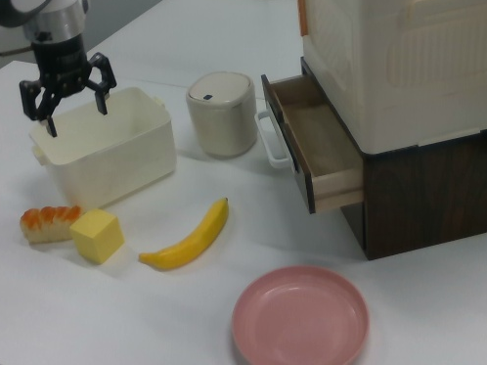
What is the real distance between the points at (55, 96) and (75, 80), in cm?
4.1
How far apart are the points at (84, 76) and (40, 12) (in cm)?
14.4
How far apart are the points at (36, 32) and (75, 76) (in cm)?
10.7
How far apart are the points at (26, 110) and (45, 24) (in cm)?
15.7
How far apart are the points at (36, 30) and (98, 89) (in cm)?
15.9
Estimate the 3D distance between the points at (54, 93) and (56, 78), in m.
0.025
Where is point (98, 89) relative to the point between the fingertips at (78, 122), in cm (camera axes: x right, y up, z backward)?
3.7, 5.5, 1.6
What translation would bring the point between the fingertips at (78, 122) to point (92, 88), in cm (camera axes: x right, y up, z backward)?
3.1, 5.5, 3.0
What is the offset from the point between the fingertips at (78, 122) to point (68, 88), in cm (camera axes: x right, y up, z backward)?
-0.1, 5.4, 5.3
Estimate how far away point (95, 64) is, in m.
0.962
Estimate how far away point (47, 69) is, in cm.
89.4
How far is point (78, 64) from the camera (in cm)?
90.5
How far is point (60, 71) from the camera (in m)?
0.894
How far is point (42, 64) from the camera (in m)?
0.891
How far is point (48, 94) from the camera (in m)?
0.946
